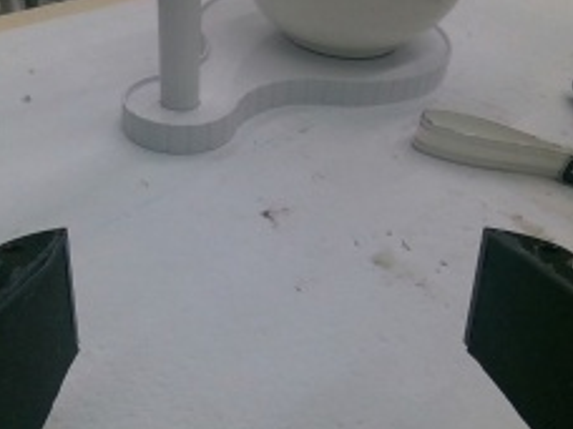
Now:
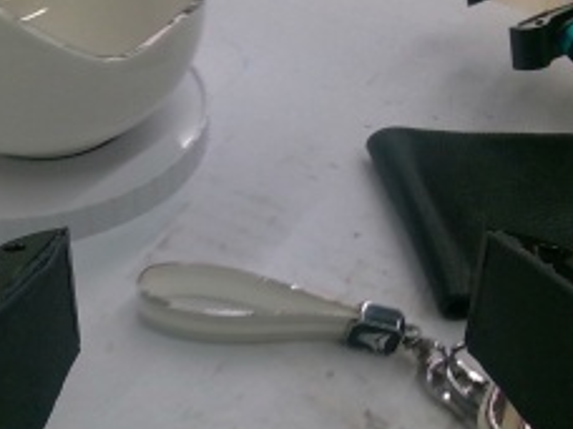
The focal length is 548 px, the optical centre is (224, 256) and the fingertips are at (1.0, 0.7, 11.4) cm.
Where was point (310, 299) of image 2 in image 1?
[539, 142]
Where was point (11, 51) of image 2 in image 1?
out of view
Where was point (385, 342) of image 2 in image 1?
out of view
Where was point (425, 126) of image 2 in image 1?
out of view
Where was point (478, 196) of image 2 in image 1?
out of view
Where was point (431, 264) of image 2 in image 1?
out of view
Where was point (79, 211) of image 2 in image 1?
[371, 84]
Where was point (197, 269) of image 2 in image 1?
[460, 117]
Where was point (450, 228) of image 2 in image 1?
out of view
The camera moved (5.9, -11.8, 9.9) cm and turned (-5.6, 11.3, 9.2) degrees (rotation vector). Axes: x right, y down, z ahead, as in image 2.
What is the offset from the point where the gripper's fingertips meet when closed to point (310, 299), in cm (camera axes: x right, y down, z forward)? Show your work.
Same point in image 1: (539, 142)
Lens distortion: small
Corrected for the turn = (539, 142) rotated by (5.6, -11.3, -9.2) degrees = (391, 59)
Disparity in y = 59 - 299 = -240 px
Pixels from centre = 59 - 256 = -197 px
Depth = (focal length * move down - pixels from centre * move ahead) / disparity = (548 * (-11.8) - (-197) * 9.9) / (-240) = (-6466.4 - (-1950.3)) / (-240) = -4516.1 / (-240) = 18.8 cm
Right of the camera = (x - centre x) * depth / focal length = (310 - 224) * 18.8 / 548 = 3.0 cm
Down from the camera = (y - centre y) * depth / focal length = (299 - 256) * 18.8 / 548 = 1.5 cm
Offset = (right, down, depth) - fingertips = (3.0, 1.5, 18.8) - (1.0, 0.7, 11.4) = (2.0, 0.8, 7.4) cm
Is that point where the fingertips would close? no
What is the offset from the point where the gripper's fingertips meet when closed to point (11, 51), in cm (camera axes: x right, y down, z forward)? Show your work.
Same point in image 1: out of view, so can't triangulate
Depth by eye ≈ 15.9 cm
Right of the camera = (x - centre x) * depth / focal length = (11 - 224) * 15.9 / 548 = -6.2 cm
Down from the camera = (y - centre y) * depth / focal length = (51 - 256) * 15.9 / 548 = -5.9 cm
Offset = (right, down, depth) - fingertips = (-6.2, -5.9, 15.9) - (1.0, 0.7, 11.4) = (-7.2, -6.6, 4.5) cm
Is that point where the fingertips would close? no
